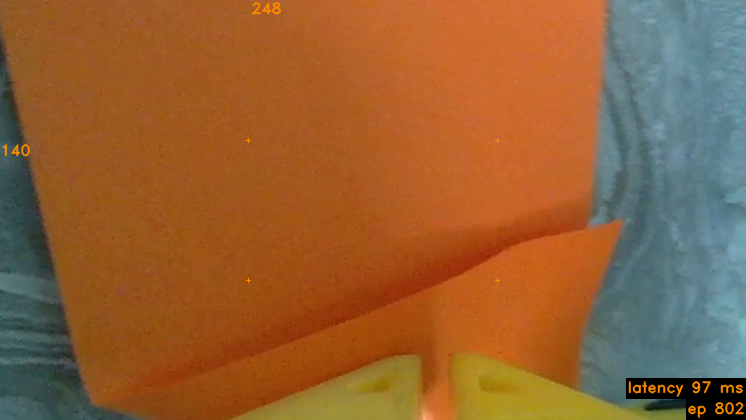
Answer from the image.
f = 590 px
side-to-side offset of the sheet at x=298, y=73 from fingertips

left: 0.7 in

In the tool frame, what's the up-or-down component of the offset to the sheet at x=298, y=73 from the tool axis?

up: 2.0 in

